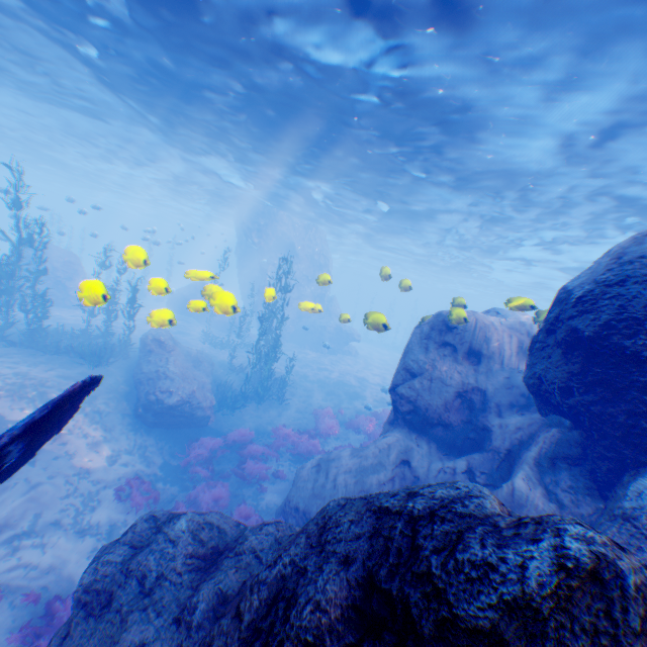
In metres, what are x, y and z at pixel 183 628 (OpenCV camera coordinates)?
(-1.37, 2.98, 3.17)

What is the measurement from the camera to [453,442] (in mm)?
8906

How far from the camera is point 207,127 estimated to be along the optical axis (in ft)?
54.5

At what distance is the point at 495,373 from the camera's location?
29.6 ft

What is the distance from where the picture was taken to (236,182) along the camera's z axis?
2573 centimetres

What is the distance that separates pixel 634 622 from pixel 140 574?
16.5ft

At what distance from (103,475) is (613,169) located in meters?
20.7

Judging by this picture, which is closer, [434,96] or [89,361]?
[434,96]

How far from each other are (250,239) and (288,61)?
74.2 feet

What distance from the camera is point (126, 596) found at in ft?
13.0

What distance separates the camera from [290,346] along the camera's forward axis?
31.9 m

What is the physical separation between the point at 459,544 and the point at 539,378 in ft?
19.0

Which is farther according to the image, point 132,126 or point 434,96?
point 132,126

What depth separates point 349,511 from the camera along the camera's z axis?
2914 millimetres

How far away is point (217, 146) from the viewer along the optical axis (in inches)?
741

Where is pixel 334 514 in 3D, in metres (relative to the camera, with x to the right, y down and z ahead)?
(0.10, 1.77, 3.01)

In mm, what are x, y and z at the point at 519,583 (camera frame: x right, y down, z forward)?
(877, 1167, 1450)

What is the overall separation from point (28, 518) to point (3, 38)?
58.4ft

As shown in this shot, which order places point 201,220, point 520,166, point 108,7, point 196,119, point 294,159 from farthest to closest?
point 201,220, point 294,159, point 196,119, point 520,166, point 108,7

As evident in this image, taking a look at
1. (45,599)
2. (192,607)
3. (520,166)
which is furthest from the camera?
(520,166)

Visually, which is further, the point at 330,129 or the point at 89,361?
the point at 89,361

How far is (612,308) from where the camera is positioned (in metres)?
4.79

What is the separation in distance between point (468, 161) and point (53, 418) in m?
15.5
